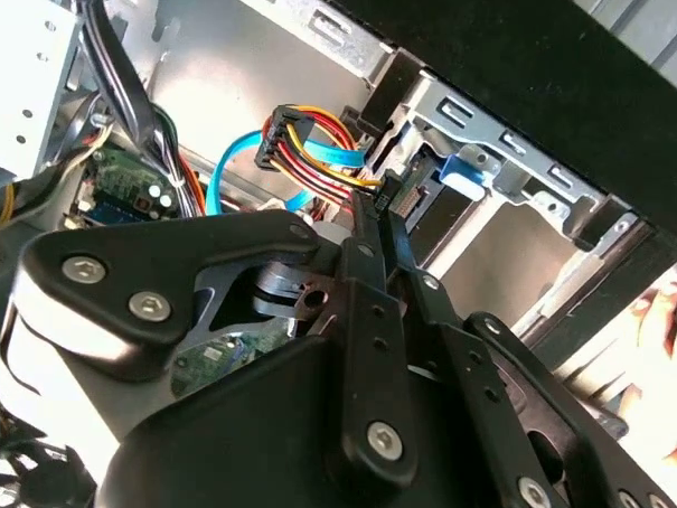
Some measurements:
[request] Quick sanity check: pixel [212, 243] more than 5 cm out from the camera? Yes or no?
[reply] Yes
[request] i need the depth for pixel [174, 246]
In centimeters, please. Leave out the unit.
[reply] 8.6
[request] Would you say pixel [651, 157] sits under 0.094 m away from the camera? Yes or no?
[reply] No
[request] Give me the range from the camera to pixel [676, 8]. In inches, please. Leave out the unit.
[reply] 10.9
